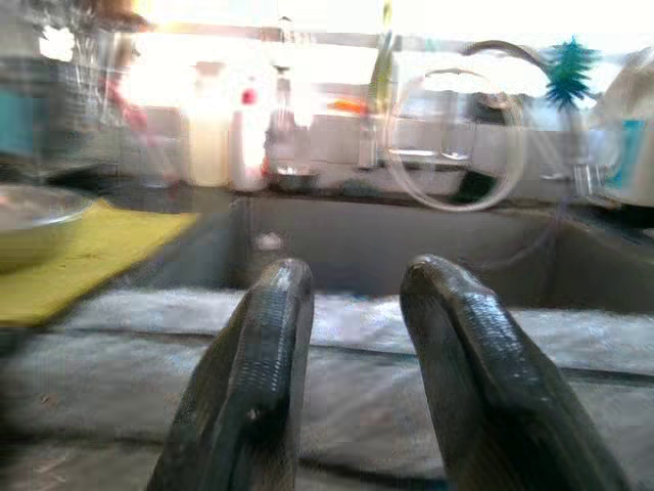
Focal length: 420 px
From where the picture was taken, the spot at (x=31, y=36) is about 52 cm away.
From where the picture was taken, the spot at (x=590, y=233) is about 60 cm away.
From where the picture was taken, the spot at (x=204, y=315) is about 24 cm away.
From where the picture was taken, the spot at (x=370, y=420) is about 20 cm away.
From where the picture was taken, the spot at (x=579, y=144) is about 54 cm away.
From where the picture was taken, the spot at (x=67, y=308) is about 26 cm away.
